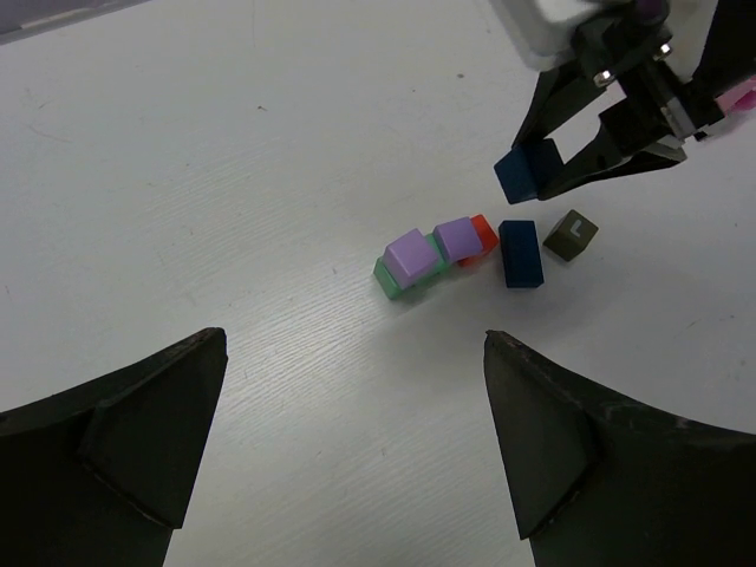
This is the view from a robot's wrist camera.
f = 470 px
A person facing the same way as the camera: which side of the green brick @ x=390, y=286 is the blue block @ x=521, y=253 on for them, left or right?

Right.

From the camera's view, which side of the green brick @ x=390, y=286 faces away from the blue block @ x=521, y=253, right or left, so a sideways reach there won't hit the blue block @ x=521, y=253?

Left.

